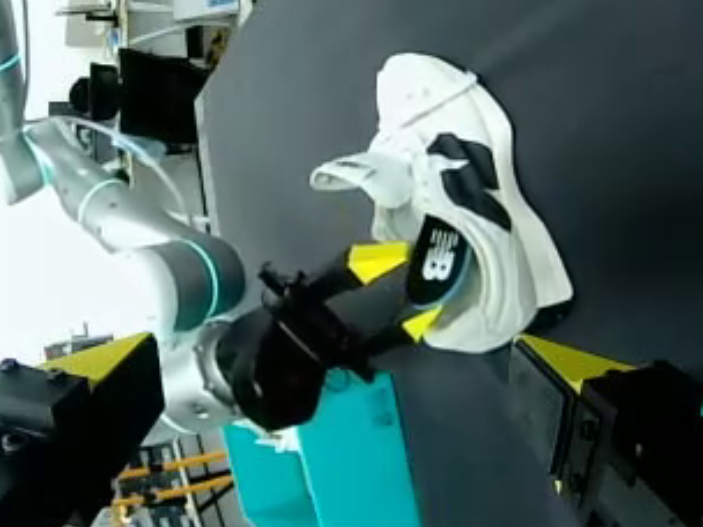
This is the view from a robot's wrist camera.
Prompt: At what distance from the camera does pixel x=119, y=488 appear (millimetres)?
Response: approx. 2386 millimetres

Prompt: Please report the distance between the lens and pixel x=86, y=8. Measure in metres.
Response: approx. 2.841 metres

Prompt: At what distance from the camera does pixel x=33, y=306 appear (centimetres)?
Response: approx. 270.1 centimetres

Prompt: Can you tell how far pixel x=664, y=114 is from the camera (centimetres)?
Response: approx. 28.0 centimetres

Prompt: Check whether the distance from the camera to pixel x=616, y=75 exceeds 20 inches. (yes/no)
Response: no

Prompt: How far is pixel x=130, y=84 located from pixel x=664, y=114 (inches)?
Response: approx. 89.3 inches

